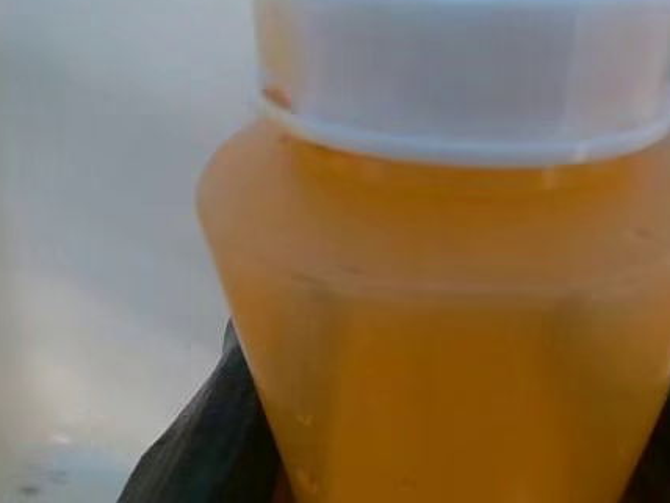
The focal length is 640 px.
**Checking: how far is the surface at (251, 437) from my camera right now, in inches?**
2.3 in.

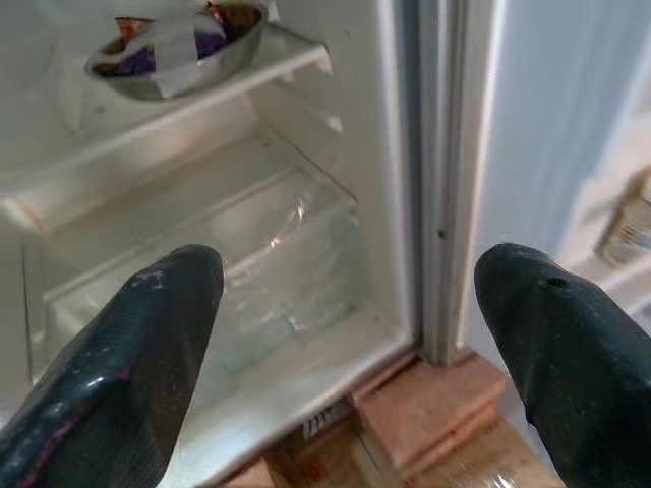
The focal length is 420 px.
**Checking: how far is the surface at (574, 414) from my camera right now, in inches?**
2.7 in.

